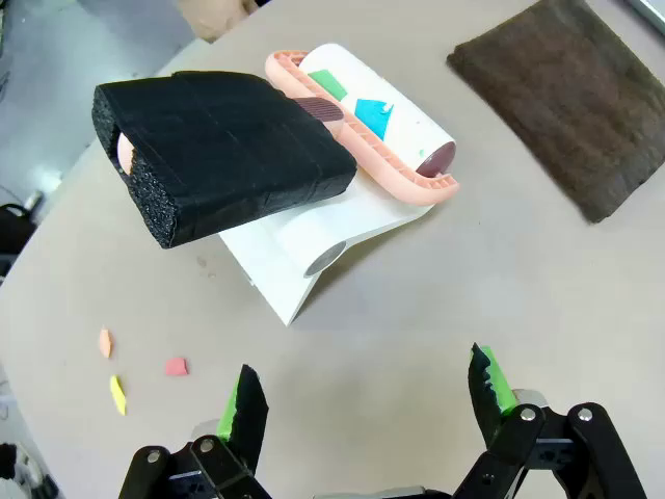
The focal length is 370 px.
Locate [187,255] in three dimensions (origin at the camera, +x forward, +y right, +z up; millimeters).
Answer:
(266, -114, 11)

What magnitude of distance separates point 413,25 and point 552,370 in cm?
28.5

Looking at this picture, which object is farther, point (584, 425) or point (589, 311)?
point (589, 311)

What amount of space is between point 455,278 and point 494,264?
0.03 metres

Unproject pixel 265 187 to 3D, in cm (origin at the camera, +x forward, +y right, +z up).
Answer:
(11.9, -2.4, 2.7)

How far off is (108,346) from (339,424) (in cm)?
20.1

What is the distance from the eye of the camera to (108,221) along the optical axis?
0.28 metres

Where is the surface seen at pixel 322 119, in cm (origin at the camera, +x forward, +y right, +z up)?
(16.7, -0.8, 7.1)

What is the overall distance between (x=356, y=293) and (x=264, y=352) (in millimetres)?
75

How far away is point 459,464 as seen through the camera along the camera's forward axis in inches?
8.66

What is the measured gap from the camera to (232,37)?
0.29 meters

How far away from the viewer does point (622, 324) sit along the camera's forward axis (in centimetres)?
21.2

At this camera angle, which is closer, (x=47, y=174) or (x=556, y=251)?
(x=556, y=251)

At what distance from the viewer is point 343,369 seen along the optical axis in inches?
9.43

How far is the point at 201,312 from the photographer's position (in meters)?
0.26

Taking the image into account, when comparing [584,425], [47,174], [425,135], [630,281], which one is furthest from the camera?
[47,174]

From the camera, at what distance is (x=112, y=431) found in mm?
262

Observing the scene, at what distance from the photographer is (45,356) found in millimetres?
282

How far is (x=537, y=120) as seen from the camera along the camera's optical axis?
229 millimetres

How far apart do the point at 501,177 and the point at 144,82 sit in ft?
0.73

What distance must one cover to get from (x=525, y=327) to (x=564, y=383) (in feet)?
0.17

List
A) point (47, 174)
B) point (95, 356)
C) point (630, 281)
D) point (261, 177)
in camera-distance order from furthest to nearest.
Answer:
point (47, 174), point (95, 356), point (630, 281), point (261, 177)

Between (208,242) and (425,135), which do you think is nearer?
(425,135)
